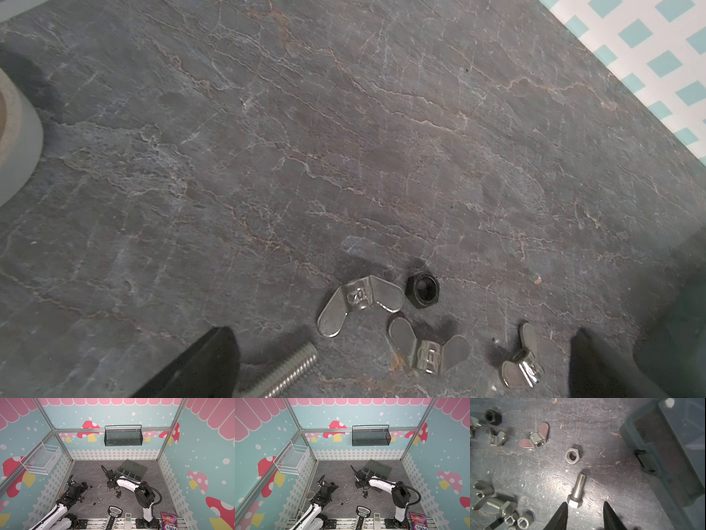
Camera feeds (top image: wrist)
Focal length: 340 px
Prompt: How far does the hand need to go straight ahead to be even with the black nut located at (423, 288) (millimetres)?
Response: 113mm.

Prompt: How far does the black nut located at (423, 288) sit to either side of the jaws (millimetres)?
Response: Right: 20mm.

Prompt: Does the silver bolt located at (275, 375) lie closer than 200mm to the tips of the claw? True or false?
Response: True.

